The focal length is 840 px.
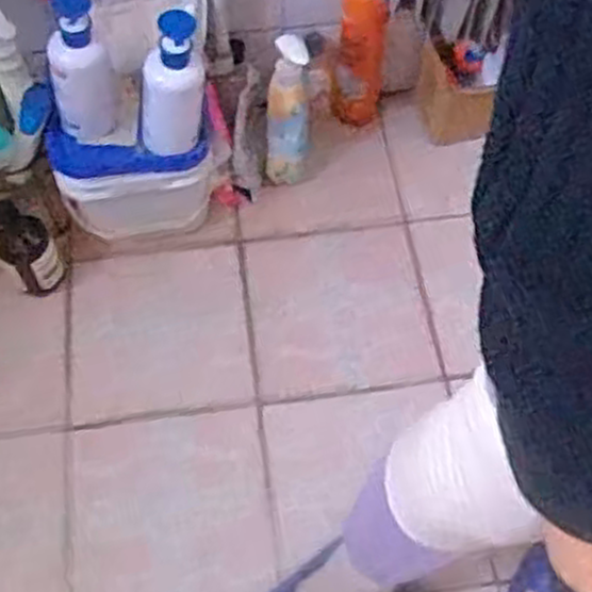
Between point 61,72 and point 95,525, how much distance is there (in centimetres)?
54.4

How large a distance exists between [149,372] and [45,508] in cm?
20.8

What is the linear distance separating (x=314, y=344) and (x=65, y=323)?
345 mm

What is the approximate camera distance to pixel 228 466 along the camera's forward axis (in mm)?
1075

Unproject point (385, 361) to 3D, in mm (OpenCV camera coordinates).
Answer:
(120, 84, 1149)

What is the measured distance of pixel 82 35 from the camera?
0.91 m

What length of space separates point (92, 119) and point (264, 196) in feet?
1.05

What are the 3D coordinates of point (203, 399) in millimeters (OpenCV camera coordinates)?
(-120, 131, 1108)

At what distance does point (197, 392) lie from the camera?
1112mm

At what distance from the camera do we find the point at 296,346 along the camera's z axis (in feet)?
3.79

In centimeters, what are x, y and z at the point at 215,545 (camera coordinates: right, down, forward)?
(-9.7, 29.3, 103.9)

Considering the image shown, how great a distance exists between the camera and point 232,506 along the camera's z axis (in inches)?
41.65

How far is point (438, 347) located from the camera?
3.784 feet

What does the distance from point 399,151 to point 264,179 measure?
223 mm

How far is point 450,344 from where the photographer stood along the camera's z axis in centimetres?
115.2

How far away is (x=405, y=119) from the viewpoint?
1.30 meters

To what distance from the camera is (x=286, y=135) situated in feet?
3.85

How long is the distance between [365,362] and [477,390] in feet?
1.77
